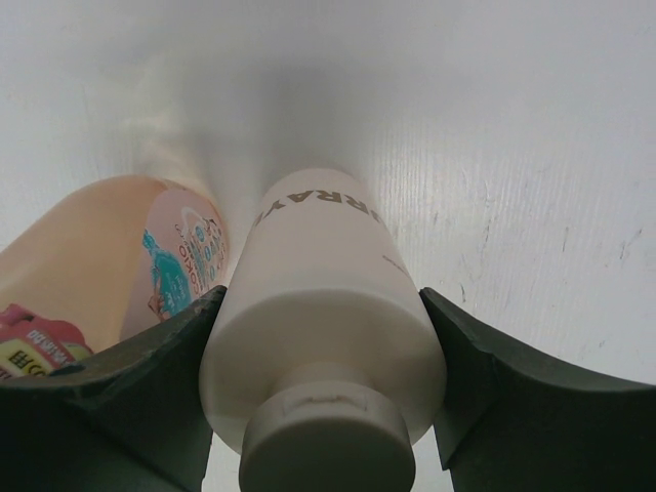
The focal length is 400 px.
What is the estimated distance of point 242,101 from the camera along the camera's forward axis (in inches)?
8.35

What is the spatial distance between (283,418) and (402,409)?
0.041 m

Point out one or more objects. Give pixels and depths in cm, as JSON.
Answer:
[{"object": "beige bottle", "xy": [327, 256], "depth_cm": 11.2}]

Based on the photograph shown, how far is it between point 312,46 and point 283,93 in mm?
28

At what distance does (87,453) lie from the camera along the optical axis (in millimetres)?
63

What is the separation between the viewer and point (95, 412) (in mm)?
62

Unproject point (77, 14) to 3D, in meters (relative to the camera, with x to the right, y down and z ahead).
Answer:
(-0.126, -0.117, 0.198)

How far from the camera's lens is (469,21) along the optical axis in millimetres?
201

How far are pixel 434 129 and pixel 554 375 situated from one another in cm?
17.2

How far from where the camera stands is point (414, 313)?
0.340 ft

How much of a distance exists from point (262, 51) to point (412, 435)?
189 millimetres

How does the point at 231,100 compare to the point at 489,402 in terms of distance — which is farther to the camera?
the point at 231,100

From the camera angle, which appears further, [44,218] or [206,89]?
[206,89]

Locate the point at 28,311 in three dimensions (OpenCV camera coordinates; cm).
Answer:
(-6.9, 1.4, 9.0)

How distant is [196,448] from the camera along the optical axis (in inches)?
4.22

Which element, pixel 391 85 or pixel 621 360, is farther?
pixel 621 360

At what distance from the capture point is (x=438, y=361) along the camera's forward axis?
10.6cm

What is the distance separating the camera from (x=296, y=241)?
0.406 feet
